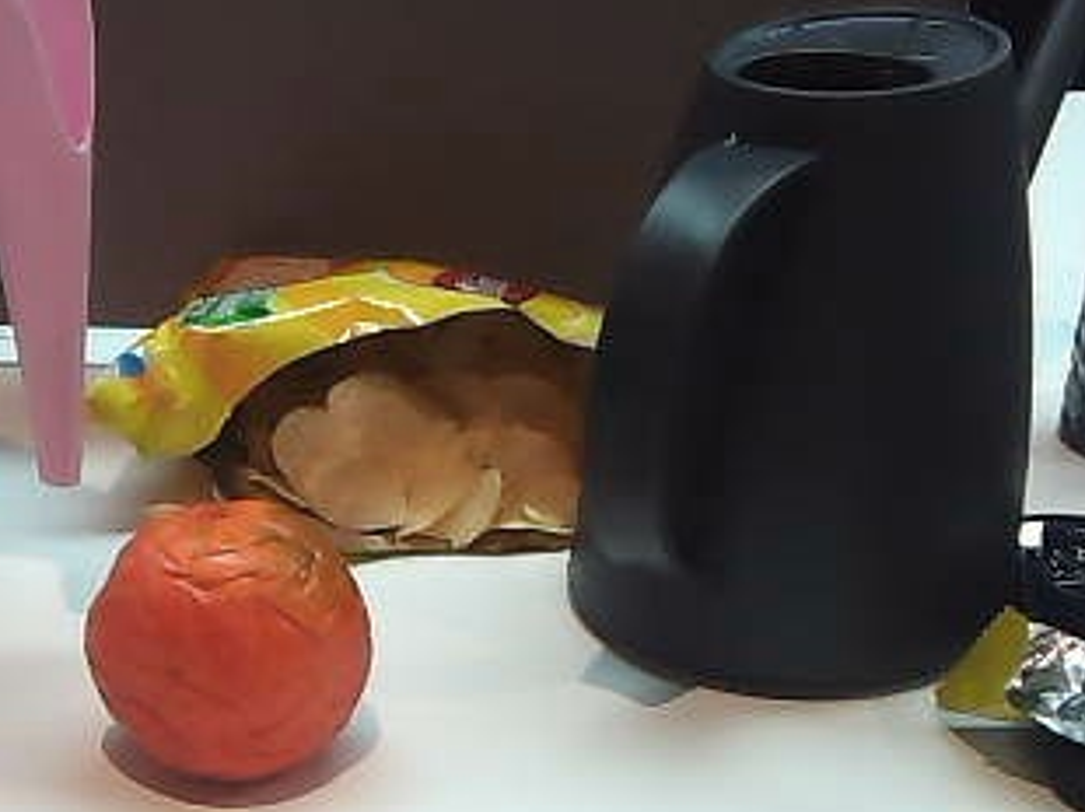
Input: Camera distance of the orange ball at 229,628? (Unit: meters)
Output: Approx. 0.384m.
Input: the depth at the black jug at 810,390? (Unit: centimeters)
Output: Approx. 41.9cm.
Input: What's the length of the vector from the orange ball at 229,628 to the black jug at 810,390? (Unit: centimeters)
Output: Approx. 16.6cm.
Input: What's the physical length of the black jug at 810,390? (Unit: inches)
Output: Approx. 7.8in.
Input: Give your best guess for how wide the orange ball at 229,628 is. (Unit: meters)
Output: Approx. 0.072m.
